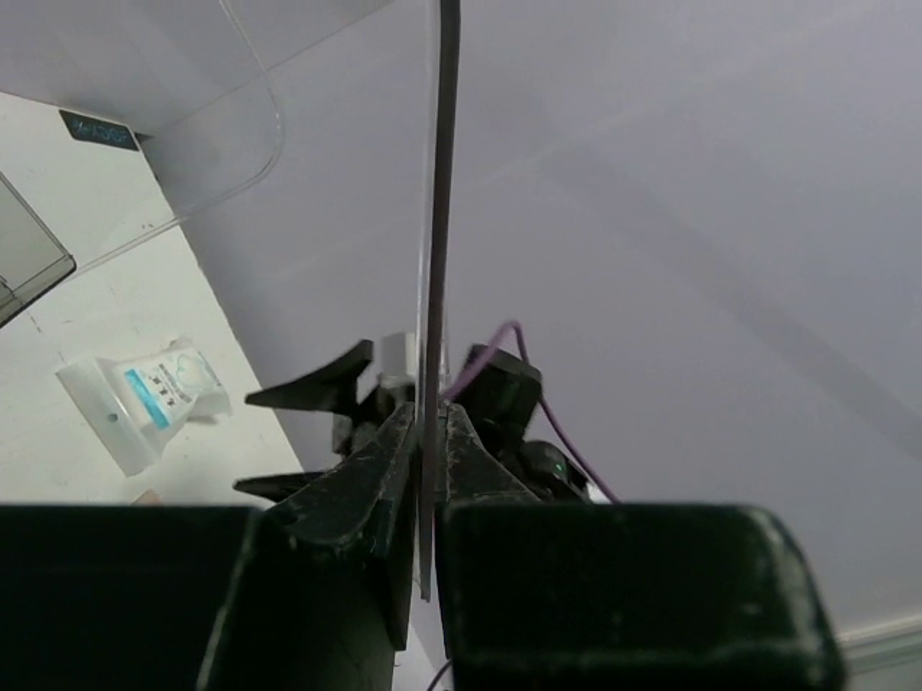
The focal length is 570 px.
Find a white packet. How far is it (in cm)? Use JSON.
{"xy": [136, 402], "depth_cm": 51.3}
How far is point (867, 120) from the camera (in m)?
0.652
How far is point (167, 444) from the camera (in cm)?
57.4
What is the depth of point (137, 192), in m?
0.681
